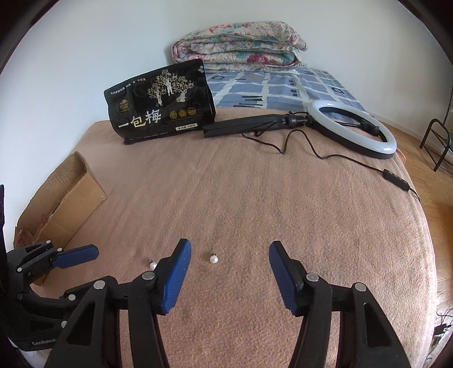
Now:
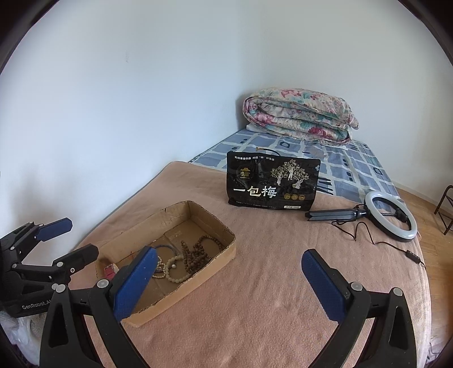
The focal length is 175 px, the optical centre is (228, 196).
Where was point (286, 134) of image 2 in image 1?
[223, 69]
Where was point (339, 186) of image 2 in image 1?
[273, 100]
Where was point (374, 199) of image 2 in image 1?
[324, 110]
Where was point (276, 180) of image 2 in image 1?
[156, 101]
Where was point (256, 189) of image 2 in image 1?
[139, 118]
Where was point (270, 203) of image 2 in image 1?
[159, 130]
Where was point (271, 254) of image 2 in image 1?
[142, 185]
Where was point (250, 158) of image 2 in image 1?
[124, 87]
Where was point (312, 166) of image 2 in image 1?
[194, 70]
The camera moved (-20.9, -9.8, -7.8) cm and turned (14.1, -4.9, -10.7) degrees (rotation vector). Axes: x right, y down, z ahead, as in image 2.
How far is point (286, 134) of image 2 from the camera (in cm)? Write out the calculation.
Match in image 1: (223, 69)
Lens distortion: too large to triangulate
Depth ≈ 101.7 cm
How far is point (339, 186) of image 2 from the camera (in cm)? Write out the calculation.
Match in image 1: (273, 100)
Lens distortion: too large to triangulate
Depth ≈ 56.9 cm
